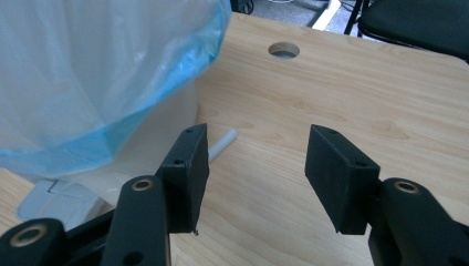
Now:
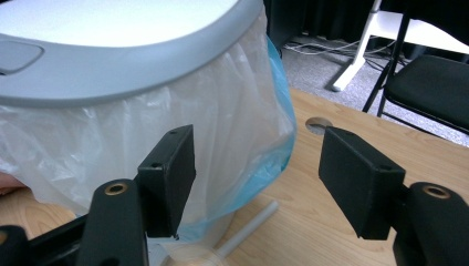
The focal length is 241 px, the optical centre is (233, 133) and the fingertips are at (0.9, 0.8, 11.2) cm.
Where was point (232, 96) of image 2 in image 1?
out of view
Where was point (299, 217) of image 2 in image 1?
[261, 144]
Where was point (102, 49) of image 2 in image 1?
out of view
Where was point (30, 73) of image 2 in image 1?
out of view
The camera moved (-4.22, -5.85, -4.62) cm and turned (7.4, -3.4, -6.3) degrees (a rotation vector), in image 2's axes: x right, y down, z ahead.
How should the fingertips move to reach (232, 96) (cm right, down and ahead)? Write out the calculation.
Match in image 1: out of view, so can't triangulate
Depth by eye ≈ 14.3 cm
Right of the camera = (x - centre x) · depth / focal length = (232 - 233) · 14.3 / 241 = -0.1 cm
Down from the camera = (y - centre y) · depth / focal length = (96 - 133) · 14.3 / 241 = -2.2 cm
Offset = (right, down, depth) - fingertips = (-0.1, -2.2, 14.3) - (0.9, 0.8, 11.2) = (-1.0, -3.0, 3.1) cm
If I closed now, would that point be between the fingertips? no
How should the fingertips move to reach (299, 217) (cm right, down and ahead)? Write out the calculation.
Match in image 1: (261, 144)
Lens distortion: small
Corrected for the turn = (261, 144) rotated by (-7.4, 3.4, 6.3) degrees = (273, 180)
Shift in y = 180 - 217 = -37 px
Pixels from centre = 180 - 133 = 47 px
Depth = (focal length · move down - pixels from centre · move ahead) / shift = (241 · (-5.85) - 47 · (-4.62)) / (-37) = (-1409.85 - (-217.14)) / (-37) = -1192.71 / (-37) = 32.2 cm
Right of the camera = (x - centre x) · depth / focal length = (299 - 233) · 32.2 / 241 = 8.8 cm
Down from the camera = (y - centre y) · depth / focal length = (217 - 133) · 32.2 / 241 = 11.2 cm
Offset = (right, down, depth) - fingertips = (8.8, 11.2, 32.2) - (0.9, 0.8, 11.2) = (7.9, 10.4, 21.0) cm
If I closed now, would that point be between the fingertips? no
